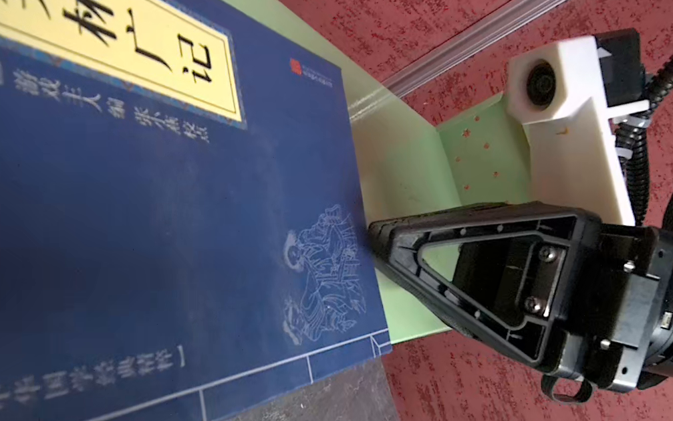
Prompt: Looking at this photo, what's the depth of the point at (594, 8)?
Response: Approximately 30.9 inches.

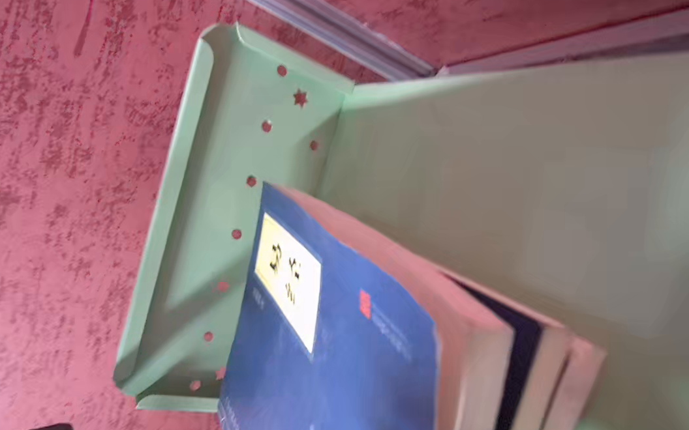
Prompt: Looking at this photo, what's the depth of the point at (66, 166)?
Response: Approximately 21.4 inches.

